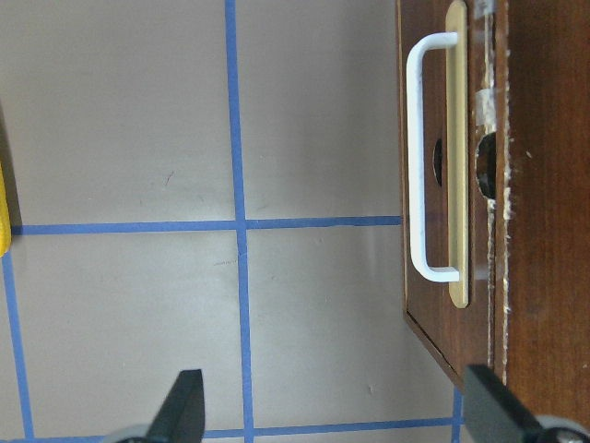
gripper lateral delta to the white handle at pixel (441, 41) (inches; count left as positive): -3.1
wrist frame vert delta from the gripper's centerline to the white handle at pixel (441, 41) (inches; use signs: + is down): -6.3
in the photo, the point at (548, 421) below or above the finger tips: below
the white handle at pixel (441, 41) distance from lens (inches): 10.9
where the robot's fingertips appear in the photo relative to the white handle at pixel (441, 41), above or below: below
